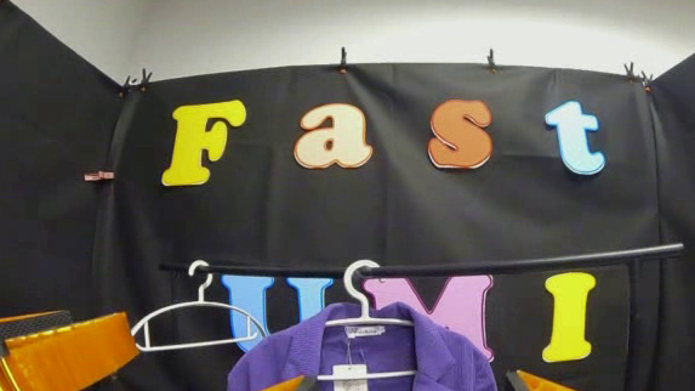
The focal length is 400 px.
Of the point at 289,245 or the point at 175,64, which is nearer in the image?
the point at 289,245

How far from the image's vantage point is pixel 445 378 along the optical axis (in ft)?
1.570

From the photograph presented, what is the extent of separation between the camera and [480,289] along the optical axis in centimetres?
93.7

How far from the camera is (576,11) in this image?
5.259 feet

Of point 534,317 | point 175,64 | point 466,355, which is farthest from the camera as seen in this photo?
point 175,64

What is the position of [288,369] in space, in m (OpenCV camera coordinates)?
(-0.084, 0.251, 0.452)

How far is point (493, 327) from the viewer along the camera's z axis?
90.1cm

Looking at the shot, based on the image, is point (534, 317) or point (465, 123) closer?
point (534, 317)

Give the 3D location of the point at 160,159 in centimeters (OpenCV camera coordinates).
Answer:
(-62.5, -13.3, 118.5)

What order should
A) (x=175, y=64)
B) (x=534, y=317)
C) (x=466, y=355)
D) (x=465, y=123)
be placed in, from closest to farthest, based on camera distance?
(x=466, y=355)
(x=534, y=317)
(x=465, y=123)
(x=175, y=64)

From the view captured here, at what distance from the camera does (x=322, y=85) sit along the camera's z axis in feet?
4.020

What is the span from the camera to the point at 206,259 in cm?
105.9

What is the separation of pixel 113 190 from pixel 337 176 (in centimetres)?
77.4

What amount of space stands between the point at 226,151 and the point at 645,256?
1.121 meters

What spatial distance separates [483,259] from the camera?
0.984 m

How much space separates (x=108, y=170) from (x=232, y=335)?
76.4 centimetres

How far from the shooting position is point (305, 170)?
3.681 ft

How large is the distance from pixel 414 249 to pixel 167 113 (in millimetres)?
981

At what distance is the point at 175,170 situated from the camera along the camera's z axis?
1.166m

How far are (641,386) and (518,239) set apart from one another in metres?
0.677

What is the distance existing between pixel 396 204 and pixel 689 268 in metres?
0.952

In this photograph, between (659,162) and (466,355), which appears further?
(659,162)

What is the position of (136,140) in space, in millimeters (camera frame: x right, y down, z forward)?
(-756, -218, 1224)
